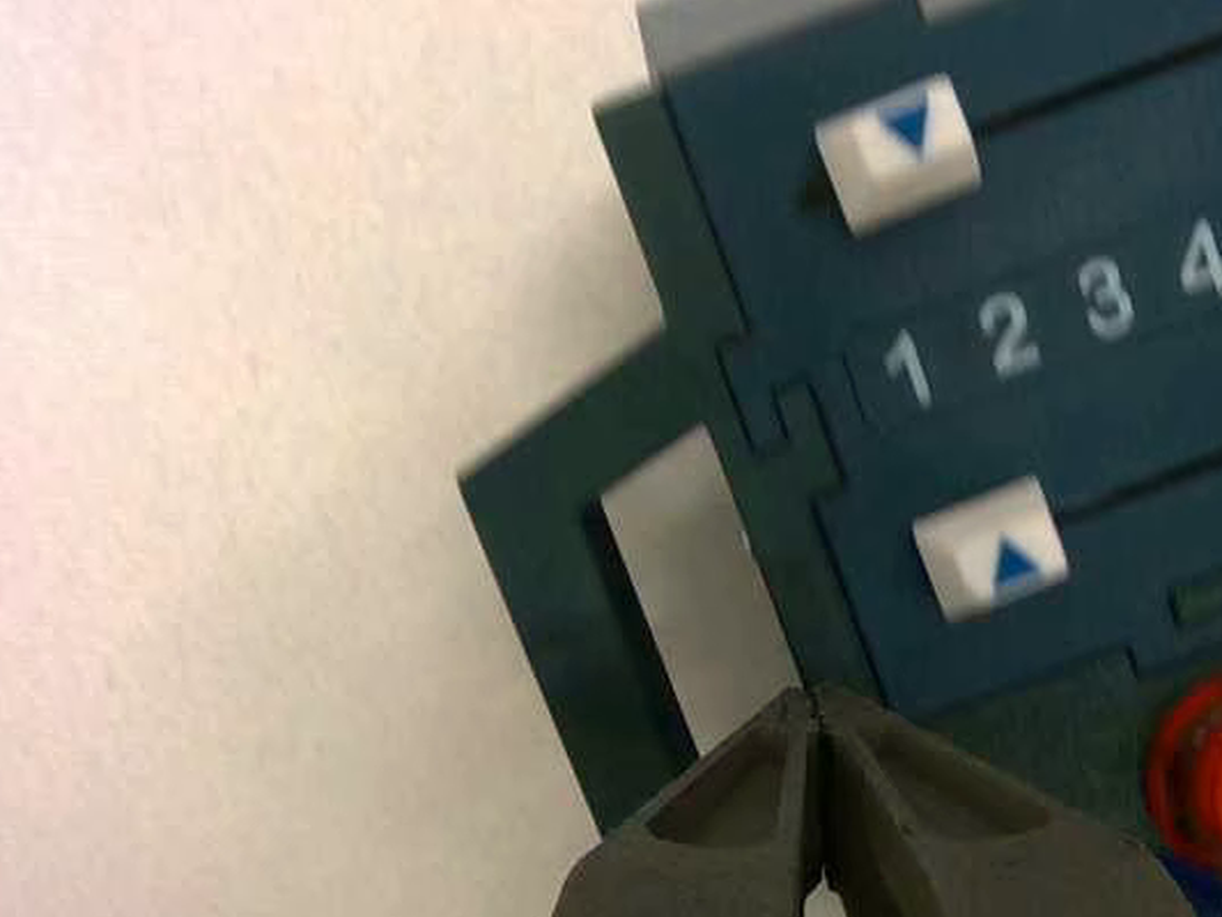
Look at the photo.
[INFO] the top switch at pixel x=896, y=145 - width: 0.7 in.
